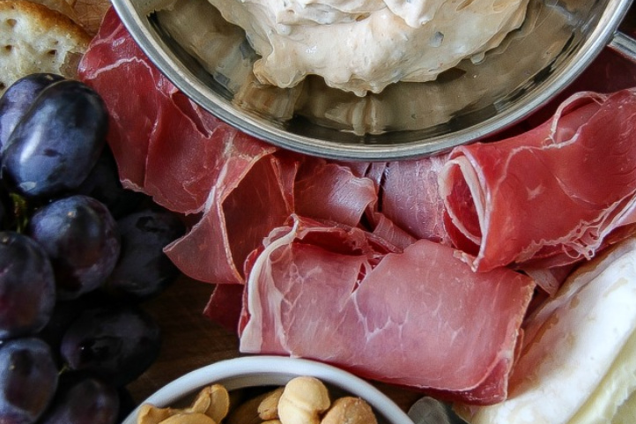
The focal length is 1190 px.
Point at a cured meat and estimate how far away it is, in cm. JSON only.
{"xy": [384, 309], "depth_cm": 31.4}
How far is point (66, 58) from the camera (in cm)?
32.8
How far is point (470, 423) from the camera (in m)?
0.32
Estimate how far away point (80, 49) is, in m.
0.33
